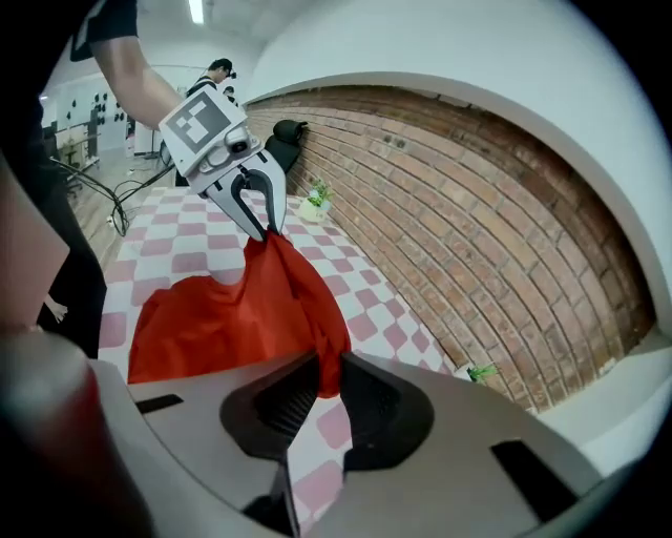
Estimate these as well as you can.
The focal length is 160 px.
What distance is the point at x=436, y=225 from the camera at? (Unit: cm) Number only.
44.9
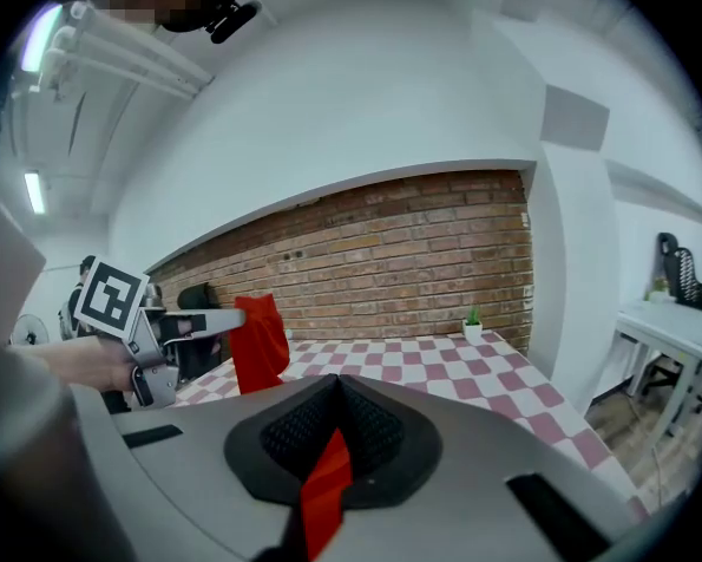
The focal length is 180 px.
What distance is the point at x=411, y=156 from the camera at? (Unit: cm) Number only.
54.7
